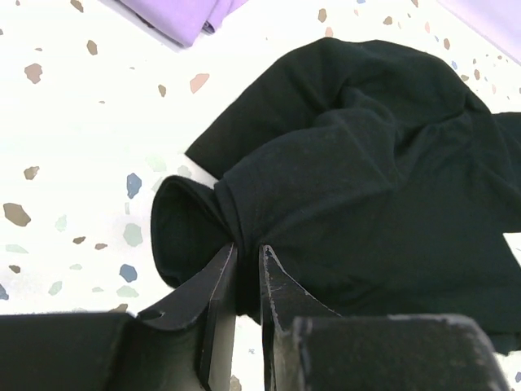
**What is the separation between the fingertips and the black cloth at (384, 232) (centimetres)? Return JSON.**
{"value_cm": 24.9}

